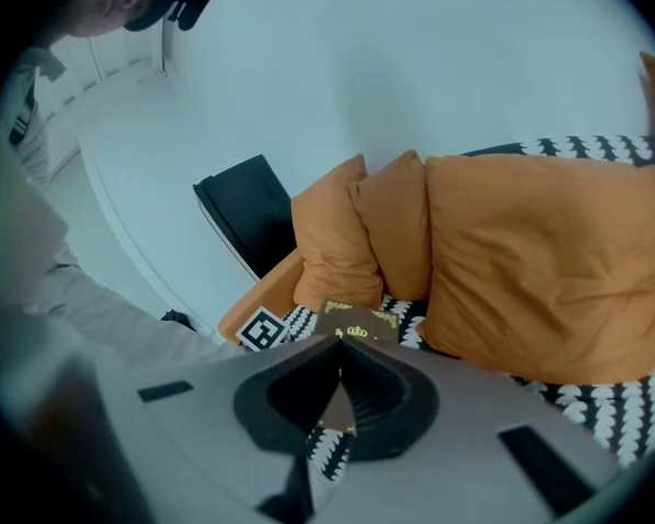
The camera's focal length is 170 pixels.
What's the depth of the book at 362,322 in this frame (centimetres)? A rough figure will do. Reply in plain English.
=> Along the camera's viewing axis, the book at 362,322 is 30 cm out.
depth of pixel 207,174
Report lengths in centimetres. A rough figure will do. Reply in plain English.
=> Seen from the camera, pixel 207,174 lies at a depth of 107 cm.
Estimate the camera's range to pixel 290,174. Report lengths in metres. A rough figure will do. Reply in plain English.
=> Pixel 290,174 is at a depth of 0.74 m.
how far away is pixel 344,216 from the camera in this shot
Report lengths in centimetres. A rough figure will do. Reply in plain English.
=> Relative to the camera, pixel 344,216 sits at a depth of 45 cm.
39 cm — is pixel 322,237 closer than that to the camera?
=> nope
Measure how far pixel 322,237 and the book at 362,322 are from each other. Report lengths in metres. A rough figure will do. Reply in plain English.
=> As the crow flies, pixel 322,237 to the book at 362,322 is 0.30 m.
